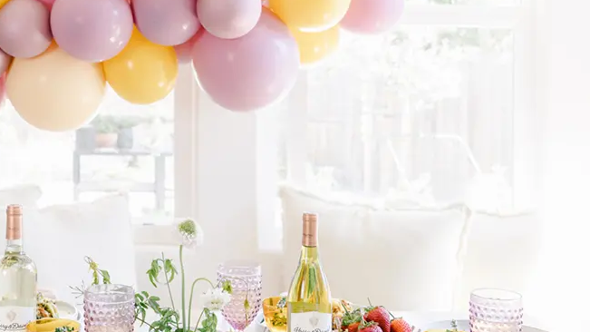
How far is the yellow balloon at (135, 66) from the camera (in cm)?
244.9
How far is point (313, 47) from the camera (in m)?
2.61
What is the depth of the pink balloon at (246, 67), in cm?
236.1
